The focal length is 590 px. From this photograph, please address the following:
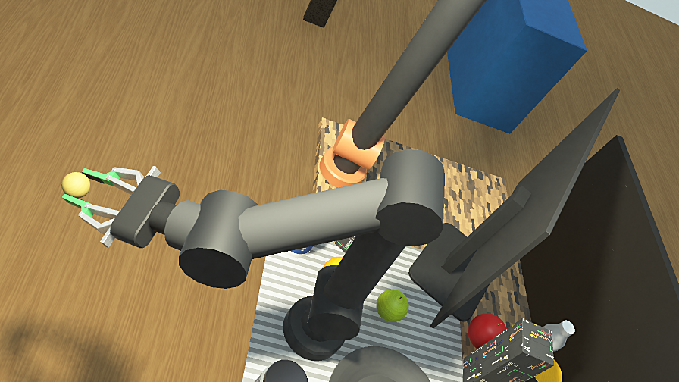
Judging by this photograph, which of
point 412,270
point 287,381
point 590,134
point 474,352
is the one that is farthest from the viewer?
point 412,270

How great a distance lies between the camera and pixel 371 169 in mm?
1441

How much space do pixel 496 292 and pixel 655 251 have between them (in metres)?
0.354

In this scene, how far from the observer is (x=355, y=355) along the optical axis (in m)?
1.096

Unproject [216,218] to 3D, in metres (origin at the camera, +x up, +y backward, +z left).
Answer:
(-0.036, -0.752, 0.158)

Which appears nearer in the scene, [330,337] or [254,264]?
[330,337]

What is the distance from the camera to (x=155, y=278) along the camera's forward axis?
199.4 cm

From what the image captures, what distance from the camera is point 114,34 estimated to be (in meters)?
2.590

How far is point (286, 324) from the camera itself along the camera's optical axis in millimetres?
1074

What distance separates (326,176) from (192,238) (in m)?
0.635

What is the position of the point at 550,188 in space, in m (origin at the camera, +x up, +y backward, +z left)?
(0.005, -1.045, -0.377)

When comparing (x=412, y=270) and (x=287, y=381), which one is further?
(x=412, y=270)

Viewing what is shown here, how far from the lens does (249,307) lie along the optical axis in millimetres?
2072

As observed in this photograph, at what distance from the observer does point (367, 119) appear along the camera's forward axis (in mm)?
1210

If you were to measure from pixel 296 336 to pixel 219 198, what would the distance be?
0.384 meters

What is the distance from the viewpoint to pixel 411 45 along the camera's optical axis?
40.99 inches

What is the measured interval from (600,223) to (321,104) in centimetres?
166.2
